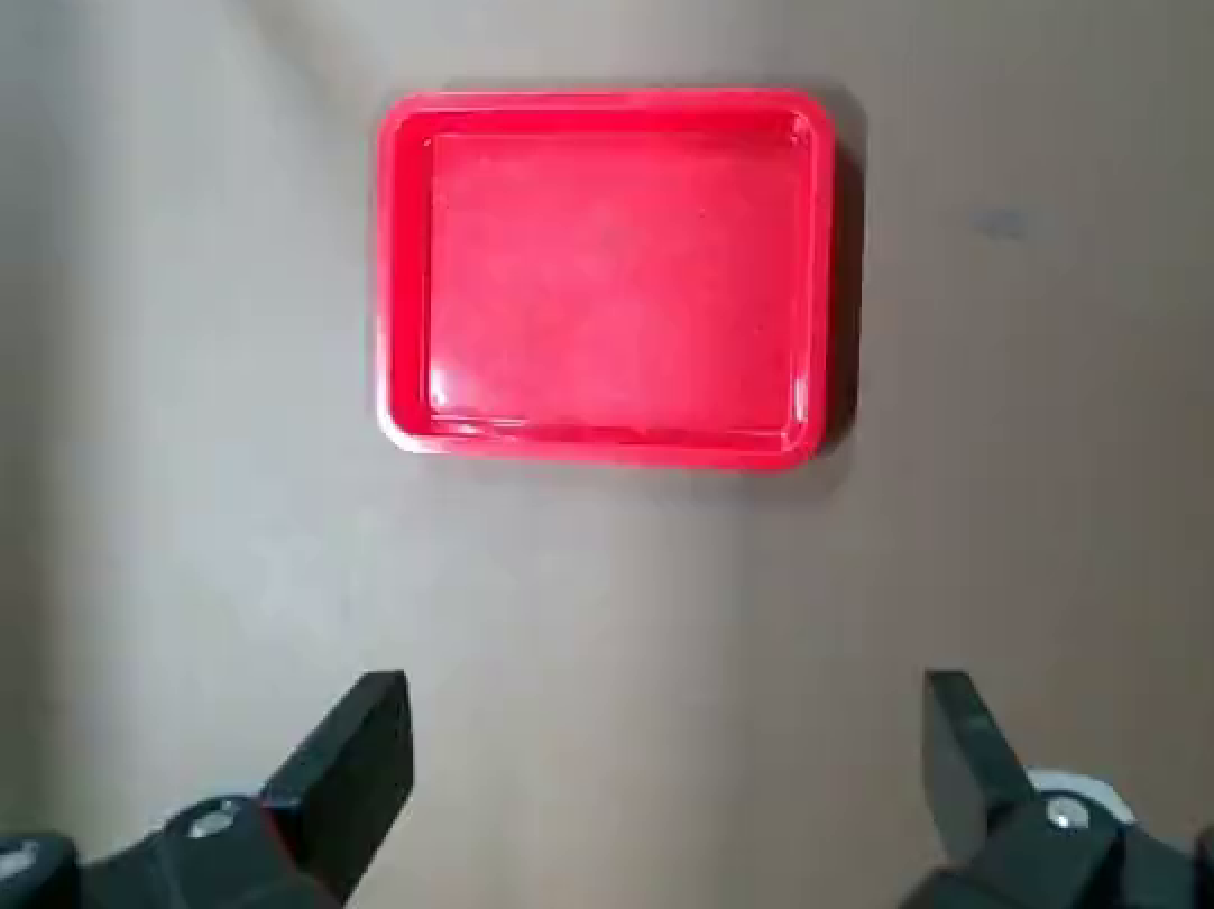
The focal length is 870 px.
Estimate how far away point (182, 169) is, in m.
0.690
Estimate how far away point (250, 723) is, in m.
0.703
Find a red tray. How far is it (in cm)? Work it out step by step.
Position in the image: (607, 259)
Endpoints: (378, 279), (829, 279)
Span in pixels = 829 − 378 = 451 px
Real span ≈ 33.0 cm
Depth = focal length × real span ÷ span in pixels = 870 × 33.0 ÷ 451 = 63.7 cm
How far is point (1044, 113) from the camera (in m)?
0.603
